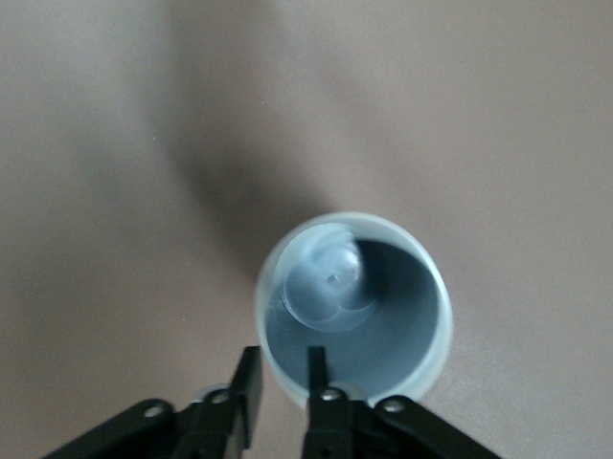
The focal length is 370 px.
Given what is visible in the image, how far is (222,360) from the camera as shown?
253mm

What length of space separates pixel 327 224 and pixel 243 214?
0.229ft

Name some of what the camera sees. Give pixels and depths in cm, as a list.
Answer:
- cup (383, 315): 22.3 cm

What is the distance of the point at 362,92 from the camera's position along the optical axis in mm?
268

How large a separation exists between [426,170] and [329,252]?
9.4cm

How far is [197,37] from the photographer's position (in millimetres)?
270

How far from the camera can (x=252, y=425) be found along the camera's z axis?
13.3 centimetres

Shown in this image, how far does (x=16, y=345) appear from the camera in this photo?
0.823 ft

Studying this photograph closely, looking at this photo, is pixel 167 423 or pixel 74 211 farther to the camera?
pixel 74 211

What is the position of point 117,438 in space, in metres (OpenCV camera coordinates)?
(-0.051, 0.055, 0.097)

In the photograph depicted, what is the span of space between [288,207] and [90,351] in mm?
170

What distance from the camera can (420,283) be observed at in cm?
21.8

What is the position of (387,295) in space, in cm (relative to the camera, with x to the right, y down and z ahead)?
(4.9, 4.0, 23.3)

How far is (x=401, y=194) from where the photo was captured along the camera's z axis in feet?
0.858

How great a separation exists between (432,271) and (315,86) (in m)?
0.155

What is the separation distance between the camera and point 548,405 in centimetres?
24.8

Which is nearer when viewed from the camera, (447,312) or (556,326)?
(447,312)

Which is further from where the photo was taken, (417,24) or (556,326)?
(417,24)
